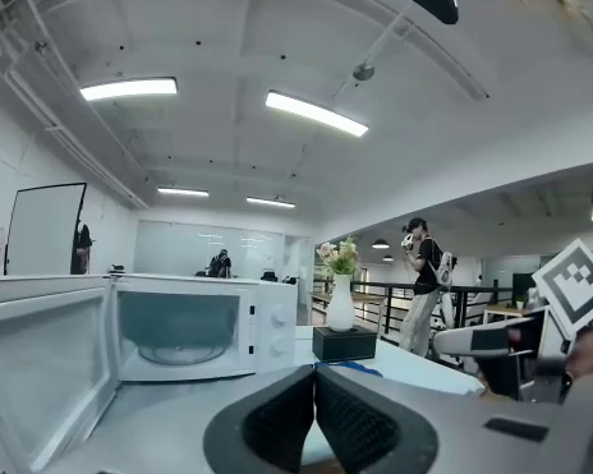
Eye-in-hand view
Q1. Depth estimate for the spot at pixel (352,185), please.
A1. The camera is 478 cm from the spot at pixel (352,185).

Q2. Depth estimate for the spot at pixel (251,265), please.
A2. The camera is 569 cm from the spot at pixel (251,265).

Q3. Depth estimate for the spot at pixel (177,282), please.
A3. The camera is 39 cm from the spot at pixel (177,282).

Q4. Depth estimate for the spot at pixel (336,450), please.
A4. The camera is 6 cm from the spot at pixel (336,450).

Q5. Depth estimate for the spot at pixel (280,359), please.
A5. The camera is 43 cm from the spot at pixel (280,359).

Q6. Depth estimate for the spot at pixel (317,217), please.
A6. The camera is 666 cm from the spot at pixel (317,217).

